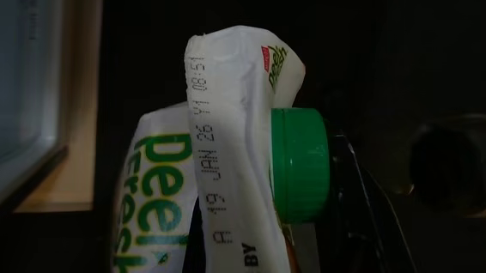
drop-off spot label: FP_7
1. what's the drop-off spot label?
FP_7
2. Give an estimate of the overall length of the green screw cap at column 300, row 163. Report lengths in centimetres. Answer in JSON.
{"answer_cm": 2.5}
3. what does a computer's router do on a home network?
Forwards traffic between devices and the internet
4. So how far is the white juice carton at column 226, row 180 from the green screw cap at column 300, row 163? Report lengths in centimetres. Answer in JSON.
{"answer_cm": 1.6}
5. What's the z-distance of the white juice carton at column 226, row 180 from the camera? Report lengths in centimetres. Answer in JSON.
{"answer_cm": 6.8}
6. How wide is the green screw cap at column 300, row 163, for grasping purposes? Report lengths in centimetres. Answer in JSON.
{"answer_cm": 1.2}
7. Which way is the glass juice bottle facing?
It's not a glass bottle, it's a white carton, with its printed top edge facing the camera.
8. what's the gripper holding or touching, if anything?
Can't tell for sure, since no gripper fingers are clearly visible, though a carton is right in front of the camera.
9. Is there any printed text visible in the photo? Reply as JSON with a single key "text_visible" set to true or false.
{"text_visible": true}
